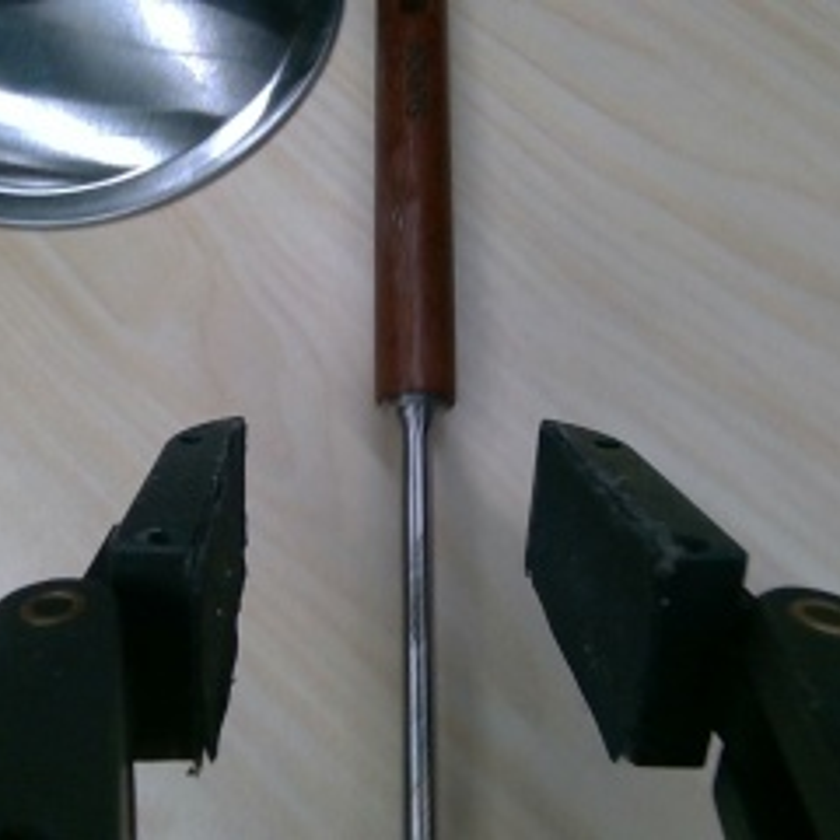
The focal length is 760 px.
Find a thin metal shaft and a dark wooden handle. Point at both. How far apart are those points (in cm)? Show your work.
Thin metal shaft: pixel (414, 407), depth ≈ 16.4 cm
Dark wooden handle: pixel (414, 208), depth ≈ 17.3 cm
Offset in the image plane ≈ 4.5 cm
Depth offset = 17.3 - 16.4 = 0.9 cm
Distance = √(offset in the image plane² + depth offset²) = √(4.5² + 0.9²) = 4.6 cm
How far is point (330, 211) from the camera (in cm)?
19.1
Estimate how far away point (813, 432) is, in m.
0.17
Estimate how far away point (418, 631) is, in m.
0.15
